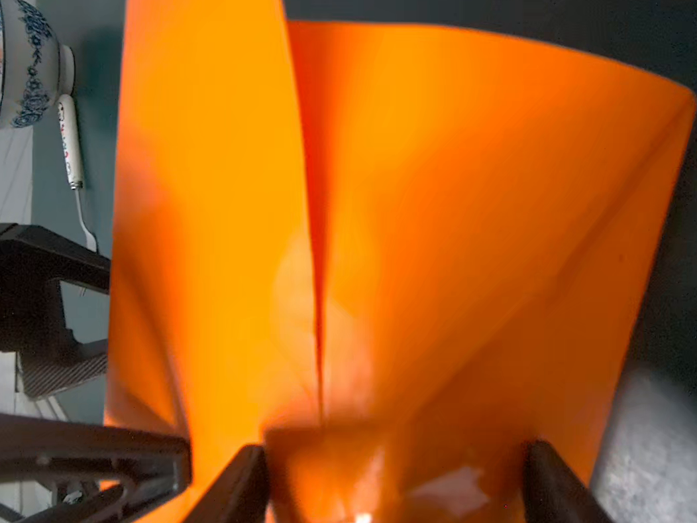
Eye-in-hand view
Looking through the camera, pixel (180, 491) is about 13 cm away.
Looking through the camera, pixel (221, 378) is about 11 cm away.
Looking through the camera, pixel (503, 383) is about 8 cm away.
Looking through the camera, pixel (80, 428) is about 13 cm away.
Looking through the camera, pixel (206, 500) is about 8 cm away.
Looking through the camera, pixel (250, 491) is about 8 cm away.
